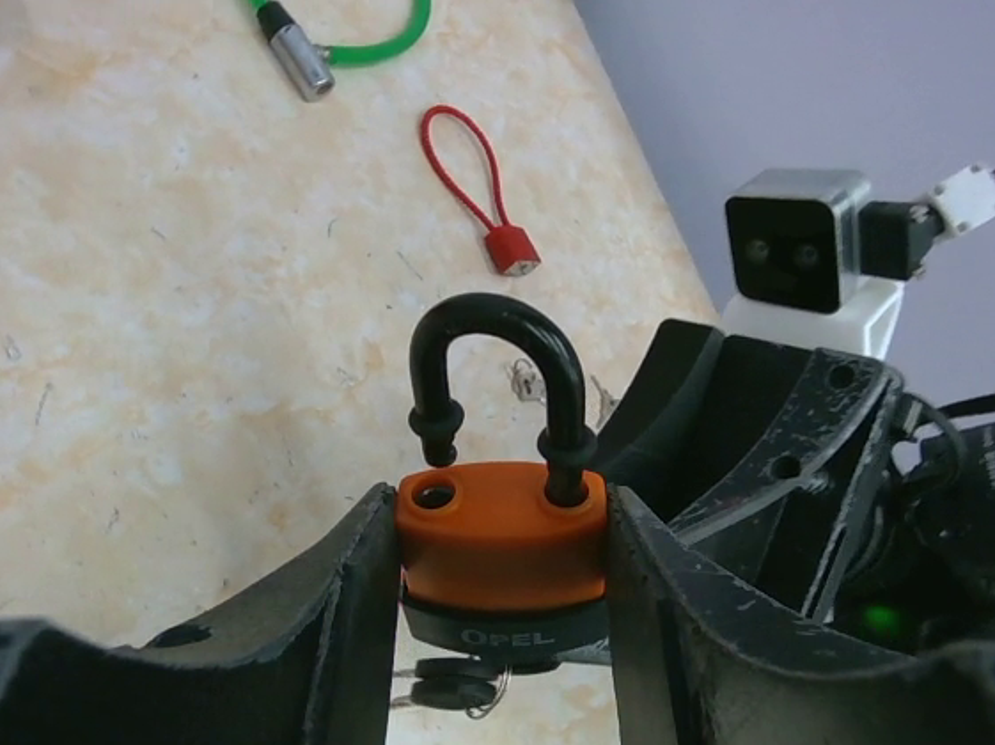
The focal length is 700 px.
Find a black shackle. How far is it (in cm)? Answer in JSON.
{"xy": [566, 442], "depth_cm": 12.4}
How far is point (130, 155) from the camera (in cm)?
34.5
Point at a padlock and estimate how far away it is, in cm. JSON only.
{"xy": [502, 540], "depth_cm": 12.8}
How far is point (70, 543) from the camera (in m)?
0.273
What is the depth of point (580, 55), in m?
0.703
